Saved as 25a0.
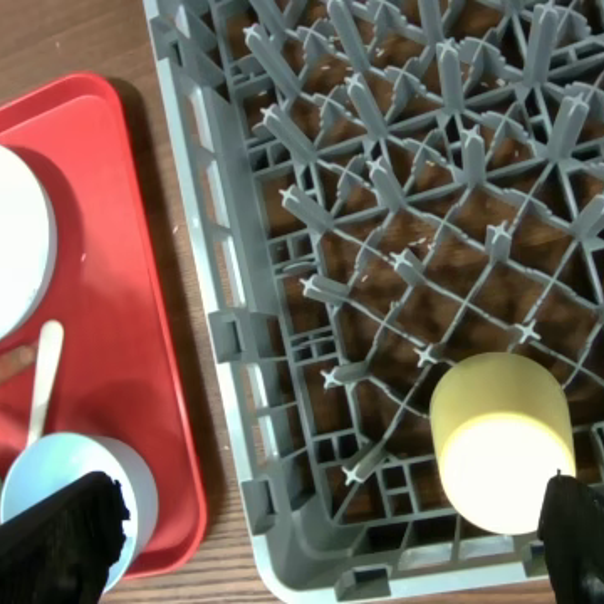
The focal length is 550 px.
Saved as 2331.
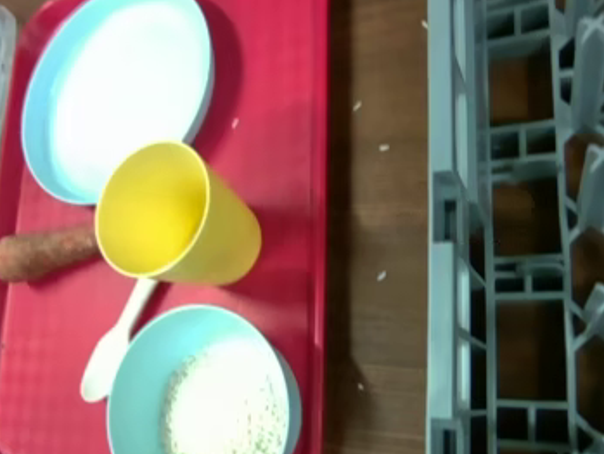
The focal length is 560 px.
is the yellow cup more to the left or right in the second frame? left
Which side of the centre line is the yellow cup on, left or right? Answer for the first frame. right
